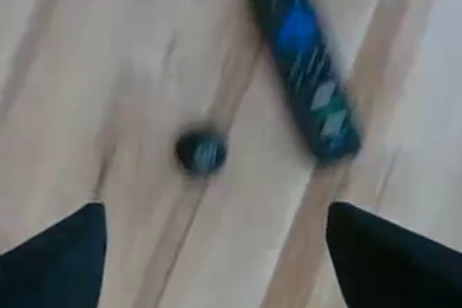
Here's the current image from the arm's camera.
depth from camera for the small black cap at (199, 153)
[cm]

About 29.3 centimeters.

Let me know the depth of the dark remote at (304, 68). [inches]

About 11.9 inches.

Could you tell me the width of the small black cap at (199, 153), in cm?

About 3.3 centimeters across.

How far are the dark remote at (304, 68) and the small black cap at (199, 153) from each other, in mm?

approx 92 millimeters

